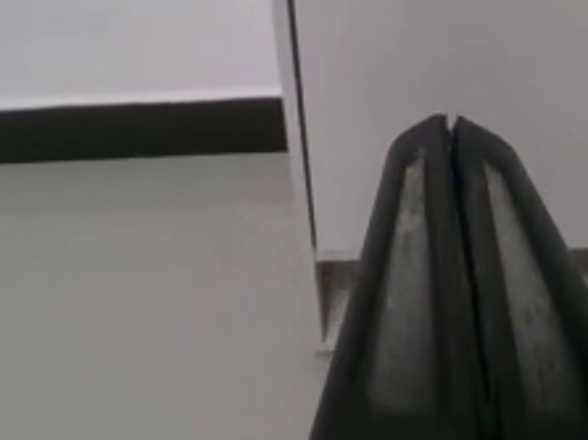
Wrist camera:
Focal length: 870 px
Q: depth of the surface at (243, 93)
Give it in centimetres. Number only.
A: 89.3
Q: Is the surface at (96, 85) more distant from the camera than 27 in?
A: yes
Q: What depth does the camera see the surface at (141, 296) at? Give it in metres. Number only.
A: 0.847
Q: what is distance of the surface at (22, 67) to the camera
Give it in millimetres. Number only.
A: 876
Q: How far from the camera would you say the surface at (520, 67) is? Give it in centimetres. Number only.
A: 53.7
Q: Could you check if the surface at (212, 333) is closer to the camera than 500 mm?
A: no
